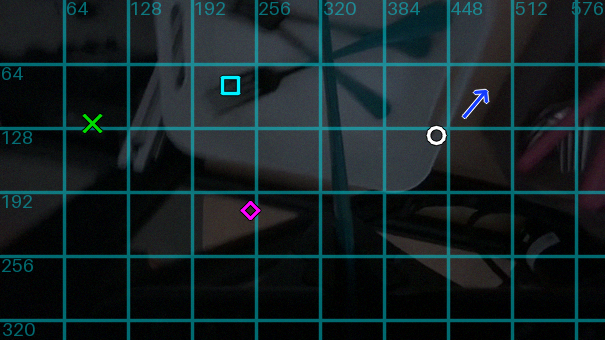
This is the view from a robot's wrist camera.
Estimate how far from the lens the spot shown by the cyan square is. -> Looks like 11.0 in.
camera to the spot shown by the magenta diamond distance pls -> It's 13.5 in away.
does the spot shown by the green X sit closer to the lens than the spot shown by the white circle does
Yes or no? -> no
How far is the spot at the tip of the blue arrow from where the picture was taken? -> About 10.4 in.
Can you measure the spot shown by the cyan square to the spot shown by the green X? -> 5.9 in or so.
